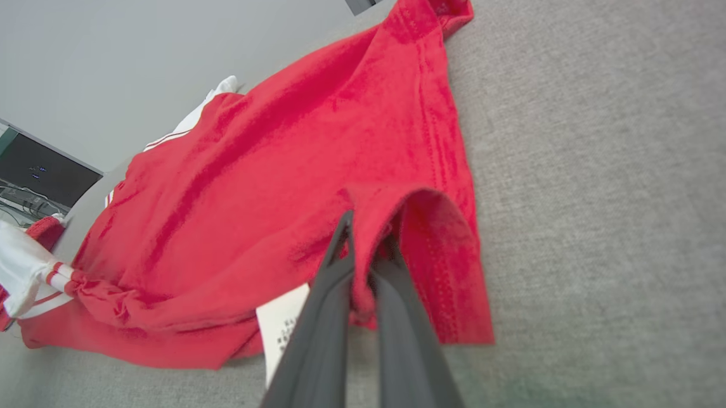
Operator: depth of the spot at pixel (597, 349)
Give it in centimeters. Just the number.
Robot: 9
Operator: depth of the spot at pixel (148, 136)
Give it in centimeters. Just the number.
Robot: 84
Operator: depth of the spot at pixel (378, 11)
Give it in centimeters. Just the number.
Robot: 26
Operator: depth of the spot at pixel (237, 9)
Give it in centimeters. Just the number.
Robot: 55
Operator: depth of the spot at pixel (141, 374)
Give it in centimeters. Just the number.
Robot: 19
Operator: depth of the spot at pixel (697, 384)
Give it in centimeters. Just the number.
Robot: 8
